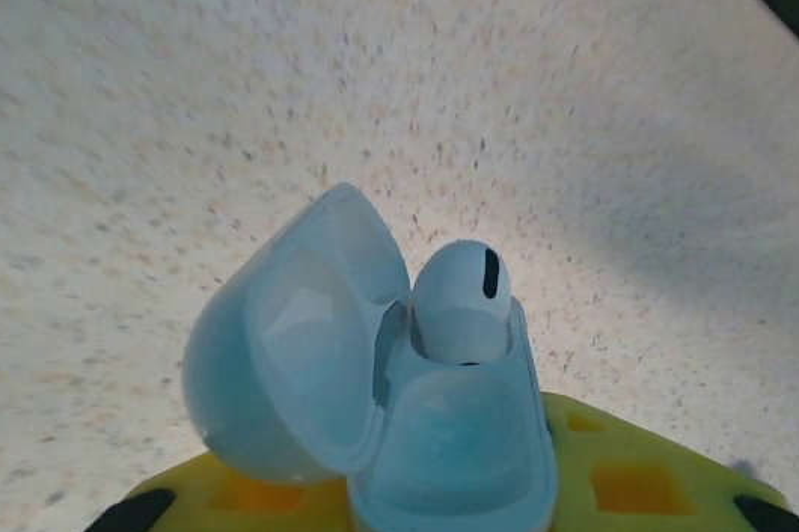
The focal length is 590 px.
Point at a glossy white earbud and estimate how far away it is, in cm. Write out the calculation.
Pixel: (462, 290)
Endpoints: (412, 302), (510, 302)
Size in pixels = 510 - 412 = 98 px
True size: about 1.4 cm
Distance = focal length * true size / size in pixels = 590 * 1.4 / 98 = 8.4 cm
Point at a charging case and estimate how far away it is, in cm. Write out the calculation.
Pixel: (311, 383)
Endpoints: (232, 277), (551, 517)
Size in pixels = sqrt((551 - 232)^2 + (517 - 277)^2) = 399 px
True size: about 4.0 cm
Distance = focal length * true size / size in pixels = 590 * 4.0 / 399 = 5.9 cm
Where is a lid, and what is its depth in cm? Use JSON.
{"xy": [281, 383], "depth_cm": 5.6}
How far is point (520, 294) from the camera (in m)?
0.29
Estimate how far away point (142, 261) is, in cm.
19.7
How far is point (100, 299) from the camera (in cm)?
18.8
